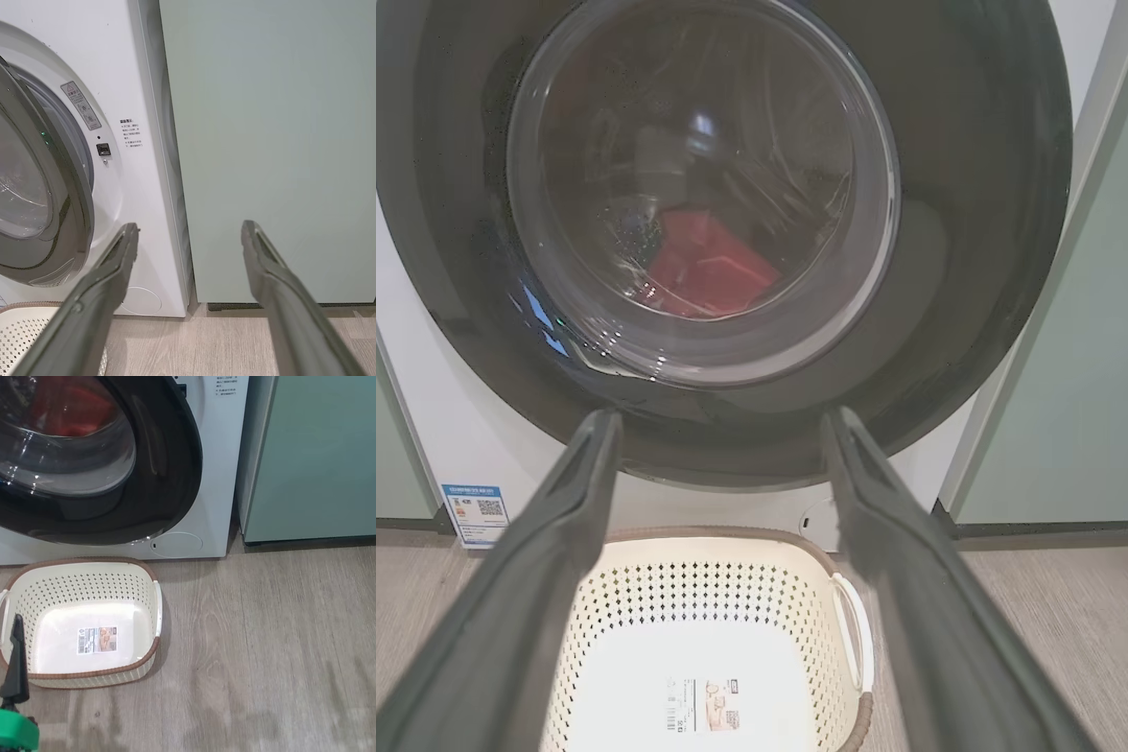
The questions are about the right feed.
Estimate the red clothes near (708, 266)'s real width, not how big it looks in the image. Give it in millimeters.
100 mm

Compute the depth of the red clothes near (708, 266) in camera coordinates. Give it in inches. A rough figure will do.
19 in

